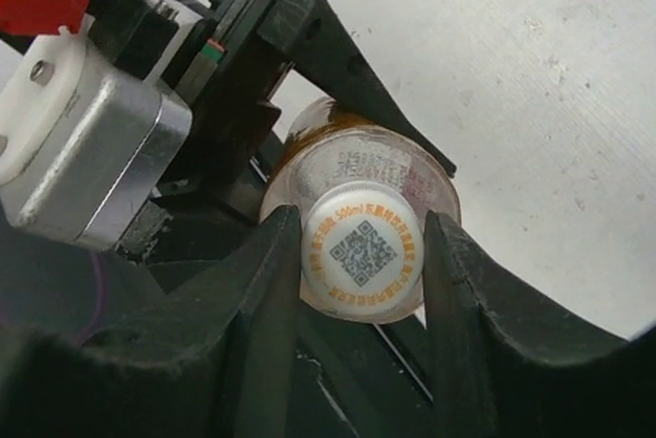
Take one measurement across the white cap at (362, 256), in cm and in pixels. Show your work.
Real size ~ 3.4 cm
Edge pixels: (362, 181), (362, 320)
Size in pixels = 320 - 181 = 139 px
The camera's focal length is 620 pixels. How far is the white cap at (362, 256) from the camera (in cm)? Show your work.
Depth = focal length * real size / size in pixels = 620 * 3.4 / 139 = 15.2 cm
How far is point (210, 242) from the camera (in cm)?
21.9
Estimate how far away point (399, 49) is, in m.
0.529
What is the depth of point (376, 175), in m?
0.183
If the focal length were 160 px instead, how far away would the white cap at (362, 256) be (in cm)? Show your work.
Depth = focal length * real size / size in pixels = 160 * 3.4 / 139 = 3.9 cm
